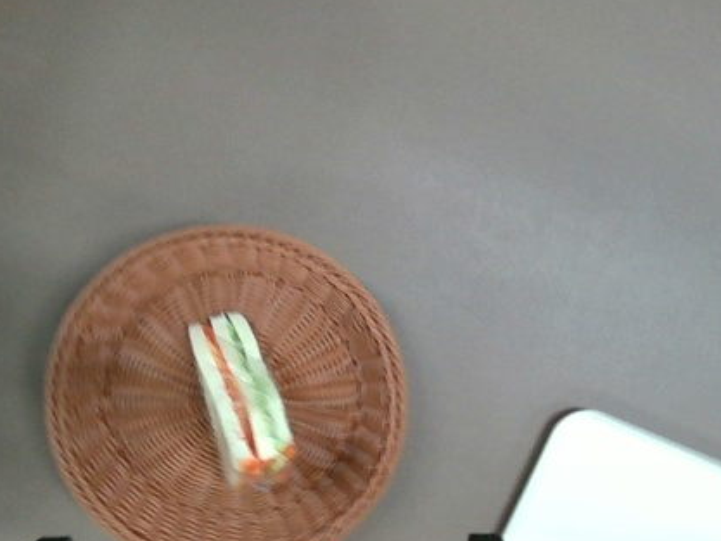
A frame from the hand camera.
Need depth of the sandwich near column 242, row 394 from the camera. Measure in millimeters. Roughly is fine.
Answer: 500
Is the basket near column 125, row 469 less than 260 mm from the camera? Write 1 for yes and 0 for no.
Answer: 0
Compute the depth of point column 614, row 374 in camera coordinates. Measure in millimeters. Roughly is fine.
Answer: 622
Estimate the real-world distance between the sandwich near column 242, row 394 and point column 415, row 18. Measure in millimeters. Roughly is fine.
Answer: 351
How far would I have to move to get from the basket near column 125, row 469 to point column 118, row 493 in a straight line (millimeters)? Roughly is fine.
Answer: 23
